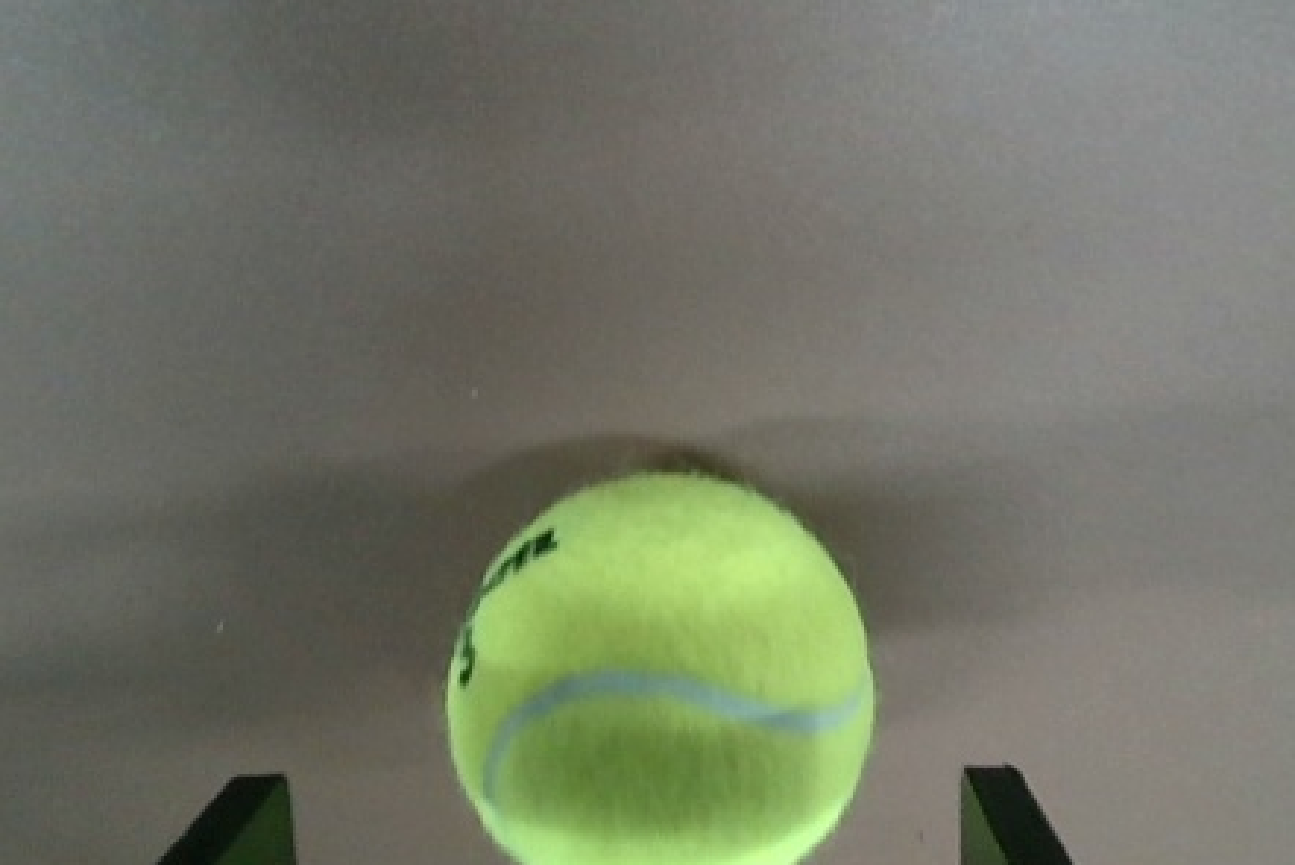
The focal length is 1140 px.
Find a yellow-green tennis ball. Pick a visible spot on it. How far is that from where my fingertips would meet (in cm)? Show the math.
Where the fingertips would meet: pixel (630, 793), depth ≈ 16.4 cm
Yellow-green tennis ball: pixel (660, 675), depth ≈ 15.6 cm
Forward = object depth - fingertip depth = 15.6 - 16.4 = -0.8 cm
Right of the fingertips ≈ 0.5 cm
Down from the fingertips ≈ -1.9 cm
Straight-line distance = sqrt(forward^2 + right^2 + down^2) = sqrt((-0.8)^2 + 0.5^2 + (-1.9)^2) = 2.1 cm
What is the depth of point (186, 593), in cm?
21.1
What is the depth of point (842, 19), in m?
0.174
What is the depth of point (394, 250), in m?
0.187
